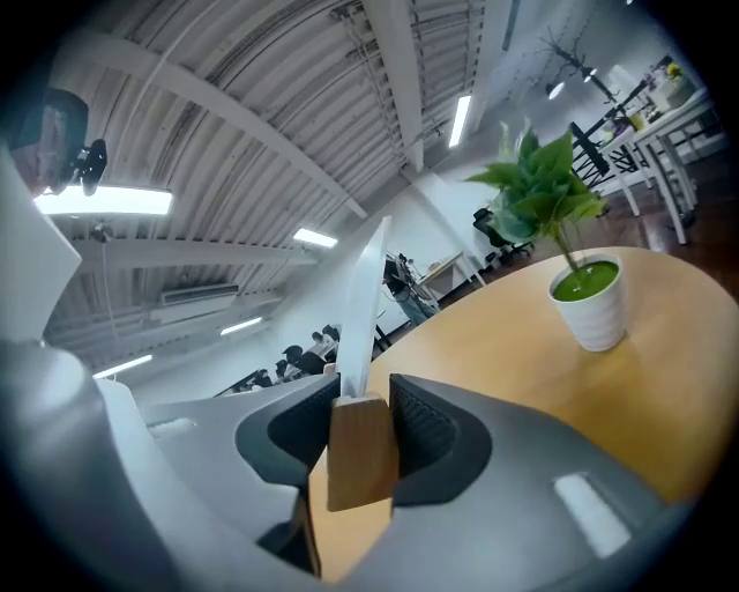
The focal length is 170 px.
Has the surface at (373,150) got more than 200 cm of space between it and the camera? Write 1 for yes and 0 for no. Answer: 1
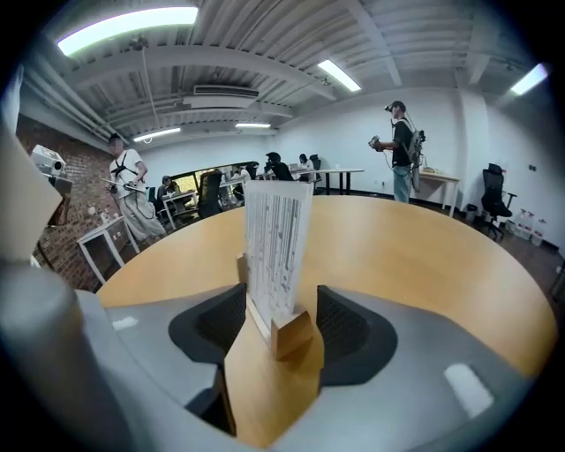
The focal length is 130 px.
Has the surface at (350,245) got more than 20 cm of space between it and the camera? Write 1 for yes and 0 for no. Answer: 1
